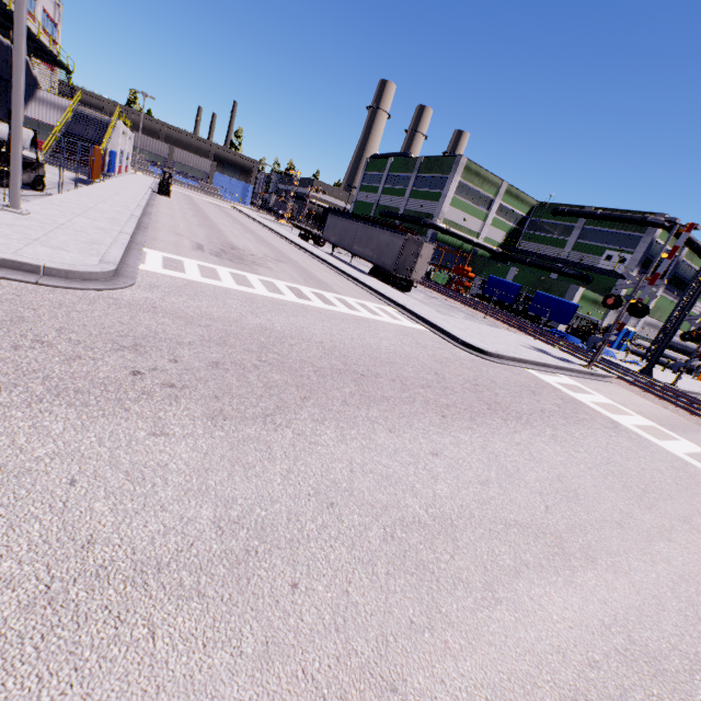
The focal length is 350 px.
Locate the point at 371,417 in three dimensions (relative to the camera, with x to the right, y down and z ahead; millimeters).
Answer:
(356, 1122, 5836)

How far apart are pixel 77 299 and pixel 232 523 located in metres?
5.58

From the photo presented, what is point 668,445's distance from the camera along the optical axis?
34.2 feet

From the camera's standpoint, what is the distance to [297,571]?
2906 mm

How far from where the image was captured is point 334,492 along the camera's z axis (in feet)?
12.8

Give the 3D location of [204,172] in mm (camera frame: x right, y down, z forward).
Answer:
(-31159, -37927, 74688)

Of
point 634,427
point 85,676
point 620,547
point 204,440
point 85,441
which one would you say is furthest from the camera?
point 634,427

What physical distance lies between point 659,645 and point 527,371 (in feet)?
36.0

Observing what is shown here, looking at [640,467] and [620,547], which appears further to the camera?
[640,467]

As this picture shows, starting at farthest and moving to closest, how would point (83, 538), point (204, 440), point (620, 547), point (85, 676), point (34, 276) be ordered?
point (34, 276) → point (620, 547) → point (204, 440) → point (83, 538) → point (85, 676)

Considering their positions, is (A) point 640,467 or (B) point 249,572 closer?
(B) point 249,572

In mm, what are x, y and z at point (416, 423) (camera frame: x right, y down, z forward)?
(1173, 1289, 6203)

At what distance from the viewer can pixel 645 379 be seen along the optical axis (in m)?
21.2

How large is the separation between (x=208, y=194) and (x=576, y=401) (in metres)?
77.0

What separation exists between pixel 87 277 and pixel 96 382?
4007 millimetres

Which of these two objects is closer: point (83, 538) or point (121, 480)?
point (83, 538)

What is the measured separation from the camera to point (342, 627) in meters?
2.62

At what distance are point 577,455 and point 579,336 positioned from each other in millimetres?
34865

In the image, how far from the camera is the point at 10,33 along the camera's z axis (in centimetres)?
2691

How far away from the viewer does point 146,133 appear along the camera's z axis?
73.9m

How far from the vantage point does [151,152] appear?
6950 centimetres

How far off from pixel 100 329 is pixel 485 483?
21.0 ft

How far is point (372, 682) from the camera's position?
2.35 meters
